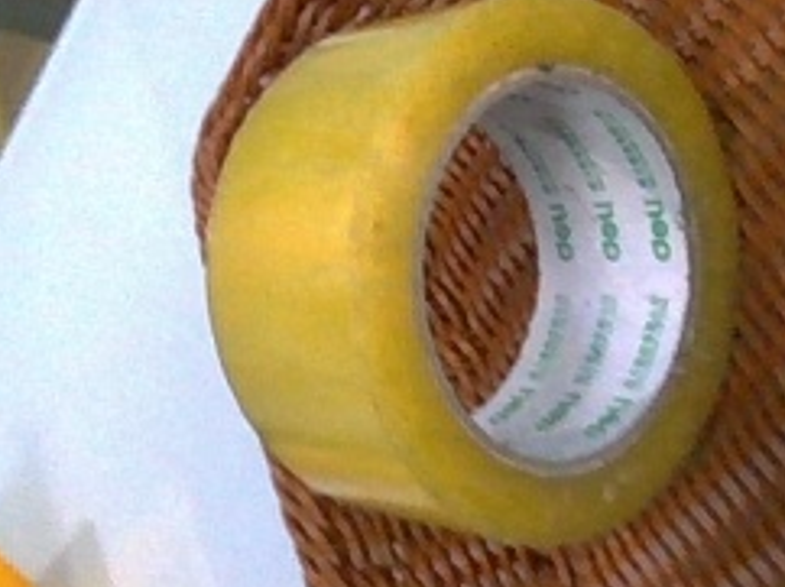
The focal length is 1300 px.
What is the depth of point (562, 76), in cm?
26.2
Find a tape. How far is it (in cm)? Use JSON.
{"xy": [598, 121], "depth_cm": 28.0}
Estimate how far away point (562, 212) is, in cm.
30.8
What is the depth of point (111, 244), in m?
0.596
